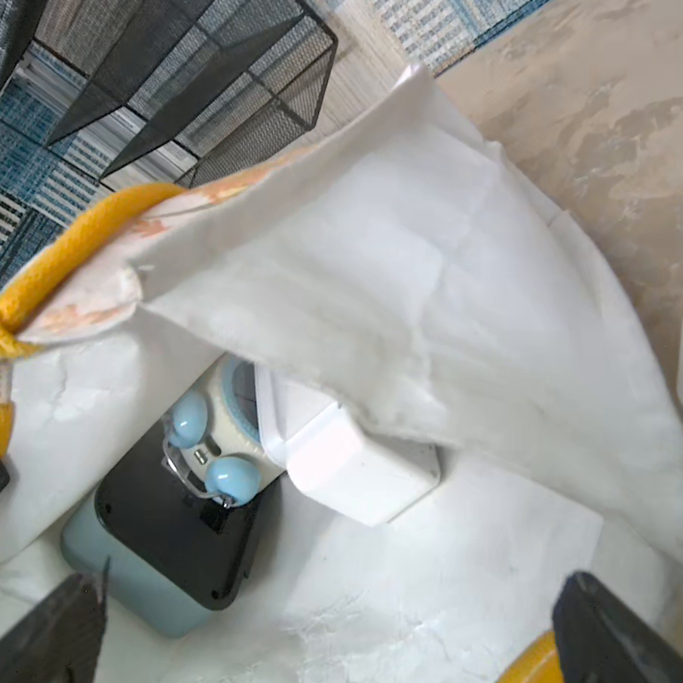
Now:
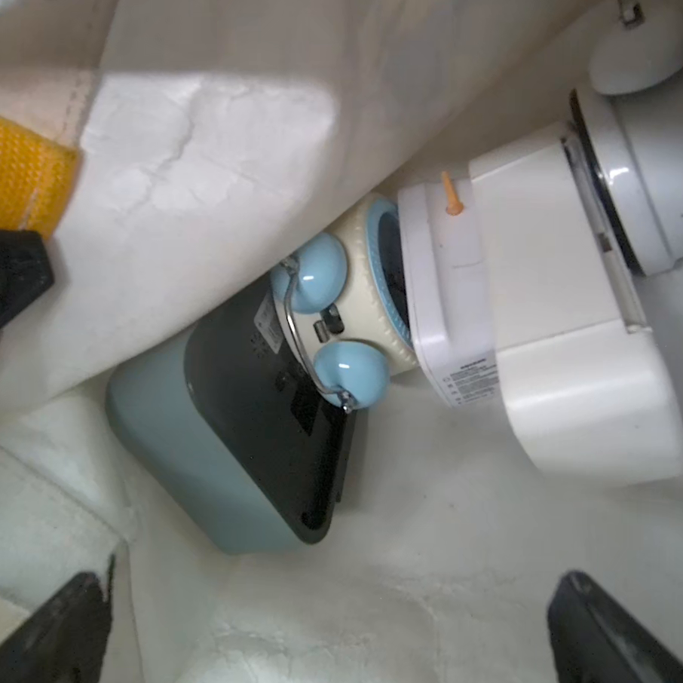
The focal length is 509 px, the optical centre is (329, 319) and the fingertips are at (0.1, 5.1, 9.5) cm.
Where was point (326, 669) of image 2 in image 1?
out of view
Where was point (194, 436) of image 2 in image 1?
[113, 551]
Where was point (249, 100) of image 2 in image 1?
[89, 351]
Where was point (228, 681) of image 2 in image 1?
out of view
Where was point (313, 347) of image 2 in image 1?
[201, 469]
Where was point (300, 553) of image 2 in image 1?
[220, 622]
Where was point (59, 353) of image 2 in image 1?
[21, 521]
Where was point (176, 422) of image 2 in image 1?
[100, 544]
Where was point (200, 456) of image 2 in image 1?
[122, 564]
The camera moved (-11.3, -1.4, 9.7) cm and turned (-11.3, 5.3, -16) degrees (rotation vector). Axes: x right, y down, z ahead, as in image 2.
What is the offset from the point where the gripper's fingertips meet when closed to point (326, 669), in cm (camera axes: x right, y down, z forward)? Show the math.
Same point in image 1: out of view, so can't triangulate
Estimated depth ≈ 17.3 cm
Right of the camera ≈ -0.1 cm
Down from the camera ≈ 11.1 cm
From the fingertips = (right, down, depth) - fingertips = (-0.1, 11.1, 17.3) - (0.1, 5.1, 9.5) = (-0.2, 6.0, 7.8) cm
Would closing now pinch that exact spot? no
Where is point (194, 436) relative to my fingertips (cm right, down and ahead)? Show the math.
Same point in image 1: (113, 551)
Lens distortion: small
With the camera's turn undone = (113, 551) rotated by (11.3, -5.3, 16) degrees = (27, 375)
Parallax in x = 27 - 194 = -167 px
Pixels from centre = 27 - 329 = -302 px
Depth = (focal length · move right - pixels from centre · move ahead) / parallax = (509 · (-11.3) - (-302) · 9.7) / (-167) = (-5751.7 - (-2929.4)) / (-167) = -2822.3 / (-167) = 16.9 cm
Right of the camera ≈ -4.5 cm
Down from the camera ≈ 3.6 cm
From the fingertips = (right, down, depth) - fingertips = (-4.5, 3.6, 16.9) - (0.1, 5.1, 9.5) = (-4.6, -1.5, 7.4) cm
Would closing now pinch that exact spot? no
